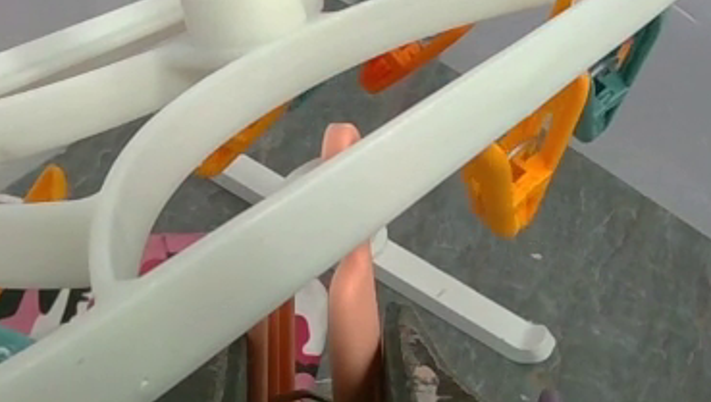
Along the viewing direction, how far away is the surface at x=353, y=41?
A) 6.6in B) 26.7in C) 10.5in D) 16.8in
A
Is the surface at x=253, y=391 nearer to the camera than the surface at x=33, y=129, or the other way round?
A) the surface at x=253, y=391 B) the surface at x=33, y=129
A
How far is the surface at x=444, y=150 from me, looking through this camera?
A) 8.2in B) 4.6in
B
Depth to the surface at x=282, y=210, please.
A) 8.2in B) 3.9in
B
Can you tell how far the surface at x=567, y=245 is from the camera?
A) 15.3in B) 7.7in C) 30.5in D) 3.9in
C
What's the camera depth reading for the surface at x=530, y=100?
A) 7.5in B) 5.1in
B
